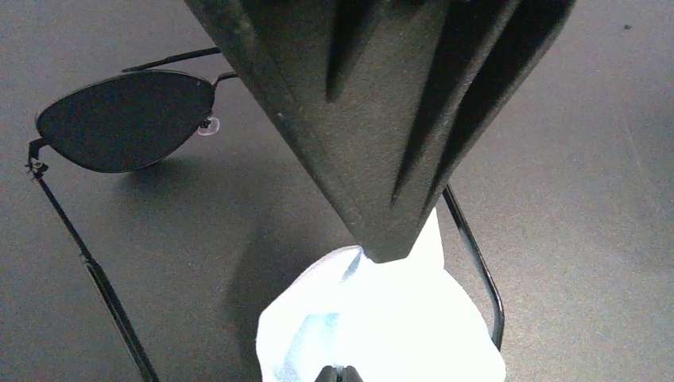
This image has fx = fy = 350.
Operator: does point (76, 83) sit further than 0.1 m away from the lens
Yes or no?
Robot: Yes
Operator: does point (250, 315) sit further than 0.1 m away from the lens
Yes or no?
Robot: Yes
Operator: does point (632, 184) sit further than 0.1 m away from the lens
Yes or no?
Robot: Yes
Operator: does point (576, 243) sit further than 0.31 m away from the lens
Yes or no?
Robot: No
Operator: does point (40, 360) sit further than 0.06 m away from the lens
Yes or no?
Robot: Yes
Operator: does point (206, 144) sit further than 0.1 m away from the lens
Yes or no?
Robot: Yes
